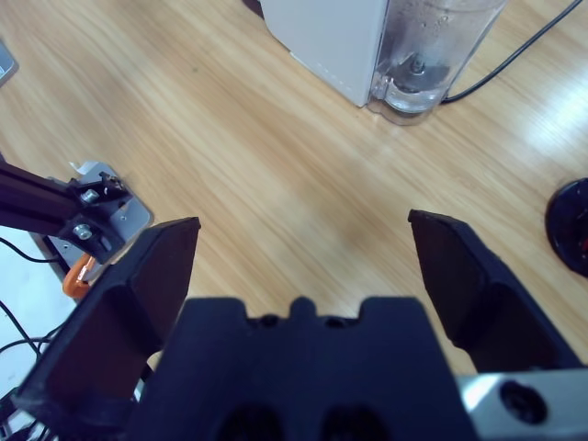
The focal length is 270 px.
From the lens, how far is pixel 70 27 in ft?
1.33

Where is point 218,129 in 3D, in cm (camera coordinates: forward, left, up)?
(34.7, 10.6, 13.2)

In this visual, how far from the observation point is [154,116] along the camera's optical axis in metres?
0.36

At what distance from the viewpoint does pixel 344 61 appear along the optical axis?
28.7 cm

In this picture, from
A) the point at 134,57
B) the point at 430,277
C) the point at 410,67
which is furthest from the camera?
the point at 134,57

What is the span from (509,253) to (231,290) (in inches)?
11.90

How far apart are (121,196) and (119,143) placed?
8.6 centimetres

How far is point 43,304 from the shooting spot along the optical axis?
32.6 centimetres

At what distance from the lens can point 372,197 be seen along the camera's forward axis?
0.31 metres

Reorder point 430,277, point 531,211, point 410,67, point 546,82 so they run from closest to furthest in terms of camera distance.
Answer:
point 430,277 → point 410,67 → point 531,211 → point 546,82

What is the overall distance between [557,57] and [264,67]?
14.55 inches

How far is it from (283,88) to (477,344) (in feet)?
1.17

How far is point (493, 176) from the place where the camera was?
30.4 cm

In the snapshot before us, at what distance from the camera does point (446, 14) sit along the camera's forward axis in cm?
18.8

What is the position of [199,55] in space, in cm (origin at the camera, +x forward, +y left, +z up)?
(37.2, 13.9, 24.3)

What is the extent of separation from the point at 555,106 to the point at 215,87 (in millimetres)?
418

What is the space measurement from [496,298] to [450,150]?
29.3 centimetres

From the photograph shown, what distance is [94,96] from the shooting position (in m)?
0.37

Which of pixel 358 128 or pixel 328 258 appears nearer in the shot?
pixel 328 258

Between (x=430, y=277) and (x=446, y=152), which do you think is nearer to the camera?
(x=430, y=277)

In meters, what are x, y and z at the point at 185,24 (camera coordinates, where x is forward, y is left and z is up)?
(0.385, 0.167, 0.299)

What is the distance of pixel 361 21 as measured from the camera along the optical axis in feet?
0.77

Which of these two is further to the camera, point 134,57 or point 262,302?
point 134,57
